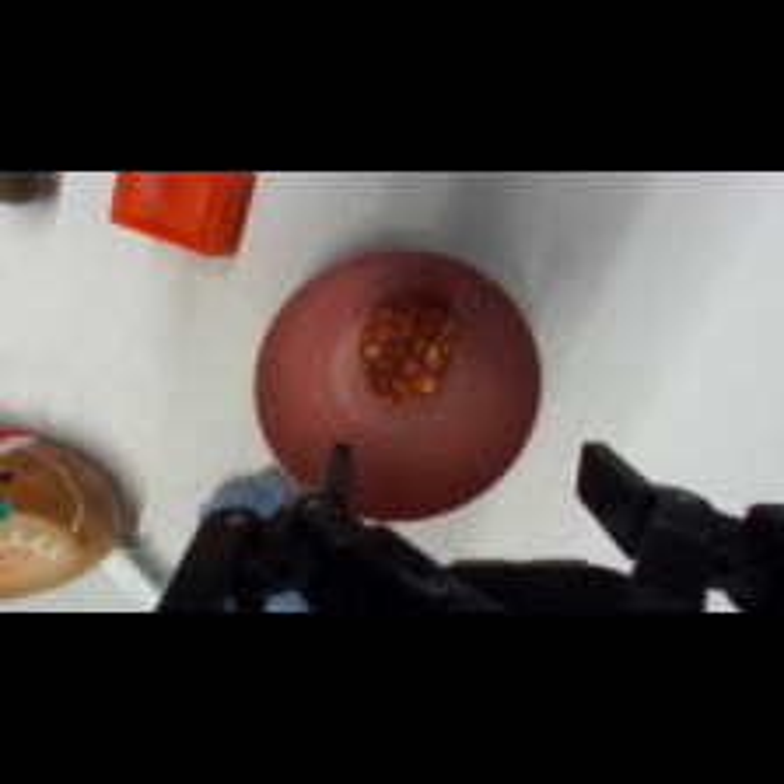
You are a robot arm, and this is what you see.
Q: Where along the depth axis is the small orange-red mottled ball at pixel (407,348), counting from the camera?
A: 11.1 inches.
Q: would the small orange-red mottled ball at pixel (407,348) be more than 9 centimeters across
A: No.
